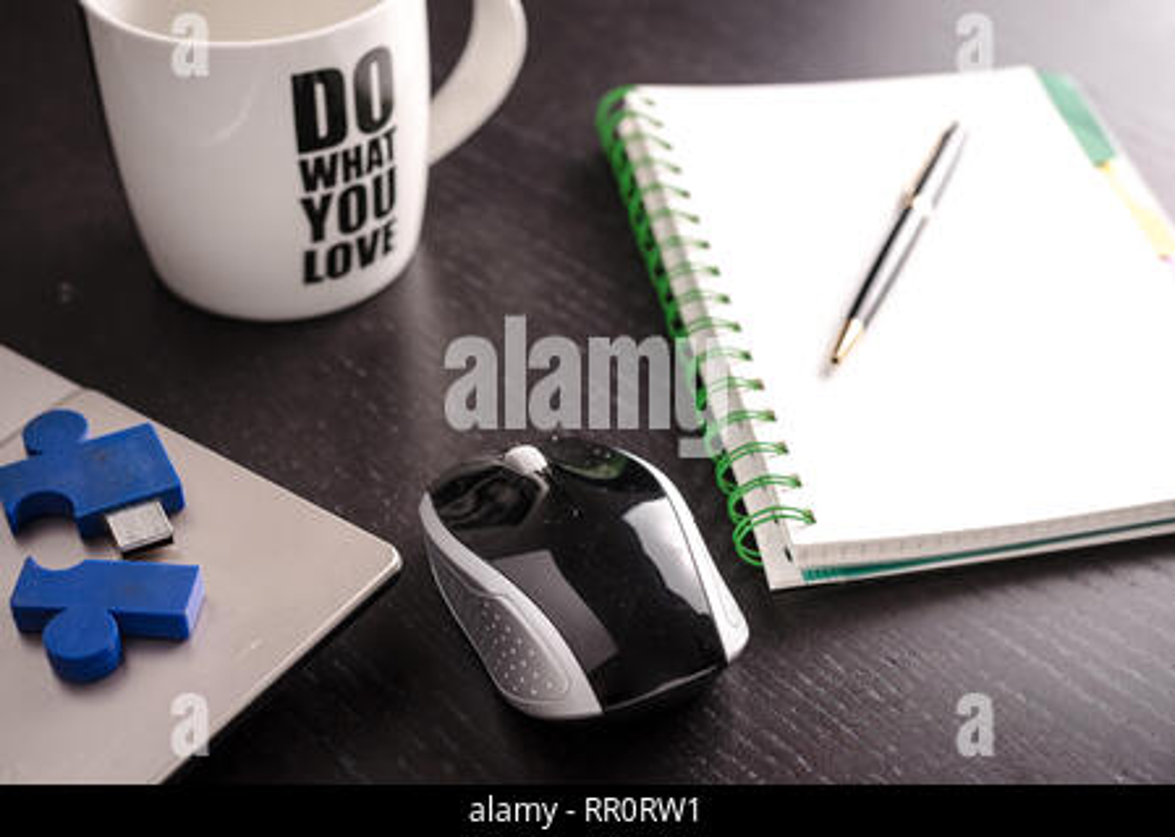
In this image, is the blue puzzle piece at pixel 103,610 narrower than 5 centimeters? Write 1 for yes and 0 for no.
1
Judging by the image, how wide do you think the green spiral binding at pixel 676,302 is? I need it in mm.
I'd say 22 millimeters.
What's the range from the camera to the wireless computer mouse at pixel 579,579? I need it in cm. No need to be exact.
Looks like 53 centimeters.
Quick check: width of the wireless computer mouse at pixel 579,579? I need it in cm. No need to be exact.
Probably around 7 centimeters.
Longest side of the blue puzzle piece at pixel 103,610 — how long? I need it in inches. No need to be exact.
That's around 2 inches.
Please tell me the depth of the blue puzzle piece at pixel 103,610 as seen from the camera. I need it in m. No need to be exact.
Looks like 0.53 meters.
